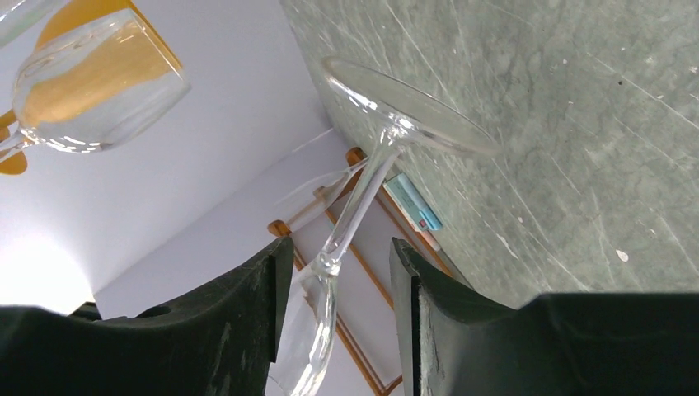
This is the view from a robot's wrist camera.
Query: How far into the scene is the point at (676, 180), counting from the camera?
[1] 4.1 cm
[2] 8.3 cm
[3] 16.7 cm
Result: 3
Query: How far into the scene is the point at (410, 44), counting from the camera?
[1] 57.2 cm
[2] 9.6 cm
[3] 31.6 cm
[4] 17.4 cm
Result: 3
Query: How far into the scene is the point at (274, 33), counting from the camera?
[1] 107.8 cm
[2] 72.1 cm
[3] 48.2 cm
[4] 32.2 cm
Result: 2
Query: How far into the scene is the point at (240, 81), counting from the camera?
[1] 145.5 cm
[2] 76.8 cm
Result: 2
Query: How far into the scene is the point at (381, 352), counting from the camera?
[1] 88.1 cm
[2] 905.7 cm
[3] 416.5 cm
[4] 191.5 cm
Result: 1
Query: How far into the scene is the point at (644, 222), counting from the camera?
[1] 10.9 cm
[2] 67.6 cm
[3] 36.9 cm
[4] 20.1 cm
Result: 4
